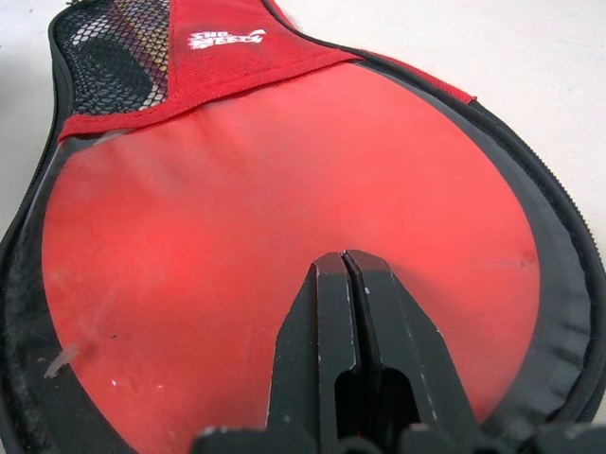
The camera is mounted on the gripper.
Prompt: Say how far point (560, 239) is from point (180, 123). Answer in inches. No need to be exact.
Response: Approx. 5 in.

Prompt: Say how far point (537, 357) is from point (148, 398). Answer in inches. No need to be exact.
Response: Approx. 4 in.

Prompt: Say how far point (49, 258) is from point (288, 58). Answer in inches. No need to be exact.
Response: Approx. 5 in.

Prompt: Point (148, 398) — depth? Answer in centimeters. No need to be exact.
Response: Approx. 9 cm.

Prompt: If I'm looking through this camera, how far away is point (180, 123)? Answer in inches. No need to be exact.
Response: Approx. 5 in.

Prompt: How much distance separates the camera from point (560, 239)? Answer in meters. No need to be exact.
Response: Approx. 0.11 m.

